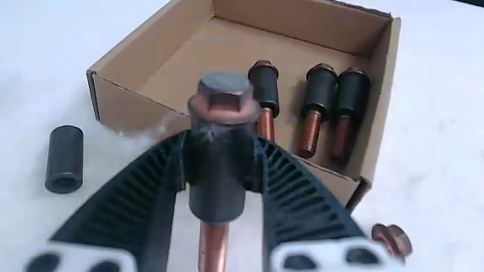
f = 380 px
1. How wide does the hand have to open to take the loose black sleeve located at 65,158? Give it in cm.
1.9 centimeters.
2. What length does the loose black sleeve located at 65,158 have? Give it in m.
0.039 meters.
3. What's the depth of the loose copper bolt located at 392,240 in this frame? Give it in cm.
17.3 centimeters.
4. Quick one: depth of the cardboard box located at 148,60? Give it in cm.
25.6 centimeters.
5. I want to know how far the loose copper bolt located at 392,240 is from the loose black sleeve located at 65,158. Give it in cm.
16.7 centimeters.
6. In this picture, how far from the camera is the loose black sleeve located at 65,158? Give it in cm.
20.1 centimeters.
